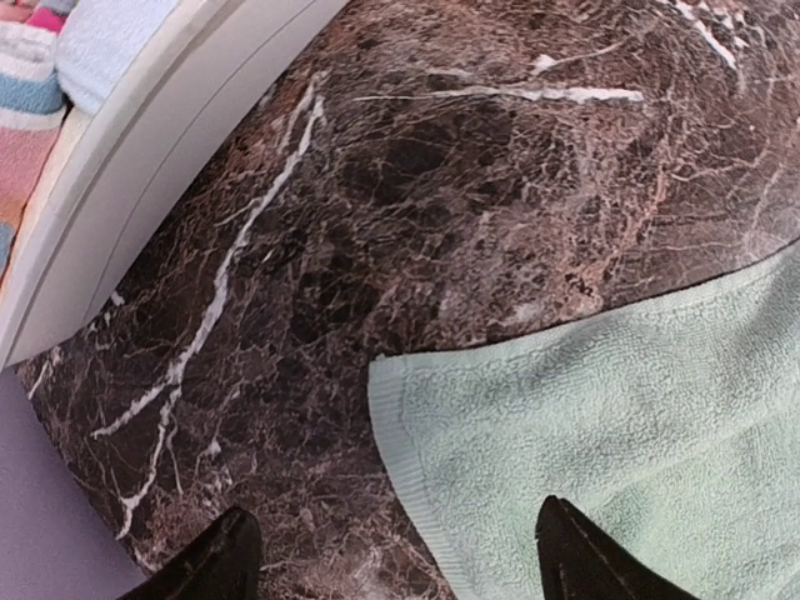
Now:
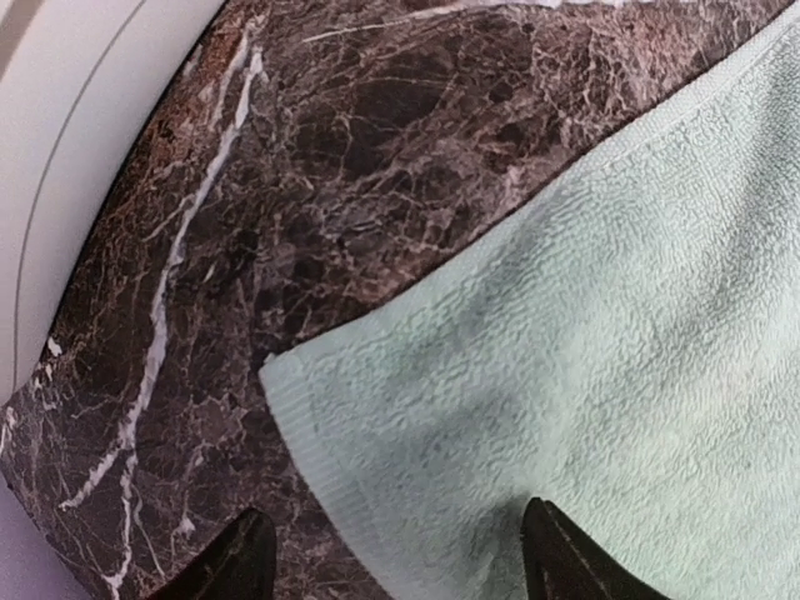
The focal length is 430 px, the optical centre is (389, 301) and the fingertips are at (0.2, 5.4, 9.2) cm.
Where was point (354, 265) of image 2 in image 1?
[373, 263]
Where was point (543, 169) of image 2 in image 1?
[506, 215]
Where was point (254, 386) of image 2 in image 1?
[290, 340]
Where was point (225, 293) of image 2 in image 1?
[278, 271]
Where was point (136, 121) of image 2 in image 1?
[221, 137]
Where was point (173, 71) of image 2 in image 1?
[254, 102]
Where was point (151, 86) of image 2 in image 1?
[238, 113]
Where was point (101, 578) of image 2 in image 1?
[118, 500]
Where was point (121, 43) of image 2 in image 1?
[229, 85]
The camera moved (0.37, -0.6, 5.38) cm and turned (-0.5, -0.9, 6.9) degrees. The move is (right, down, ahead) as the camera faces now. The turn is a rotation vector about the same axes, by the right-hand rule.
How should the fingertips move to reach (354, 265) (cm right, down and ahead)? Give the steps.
Match in image 1: (373, 263)
Lens distortion: small
Corrected for the turn = (373, 263) rotated by (0.5, 0.9, -6.9) degrees = (375, 261)
Shift in x = 375 − 354 = 21 px
Pixels from centre = 375 − 389 = -14 px
Depth = (focal length × move right − pixels from centre × move ahead) / shift = (430 × 0.37 − (-14) × 5.38) / 21 = (159.1 − (-75.32)) / 21 = 234.42 / 21 = 11.2 cm
Right of the camera = (x − centre x) × depth / focal length = (354 − 389) × 11.2 / 430 = -0.9 cm
Down from the camera = (y − centre y) × depth / focal length = (265 − 301) × 11.2 / 430 = -0.9 cm
Offset = (right, down, depth) − fingertips = (-0.9, -0.9, 11.2) − (0.2, 5.4, 9.2) = (-1.1, -6.3, 2.0) cm
Between the fingers? no
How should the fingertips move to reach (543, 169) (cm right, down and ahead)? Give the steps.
Match in image 1: (506, 215)
Lens distortion: too large to triangulate
Estimated depth ≈ 9.6 cm
Right of the camera ≈ 3.7 cm
Down from the camera ≈ -3.2 cm
Offset = (right, down, depth) − fingertips = (3.7, -3.2, 9.6) − (0.2, 5.4, 9.2) = (3.5, -8.6, 0.4) cm
Between the fingers? no
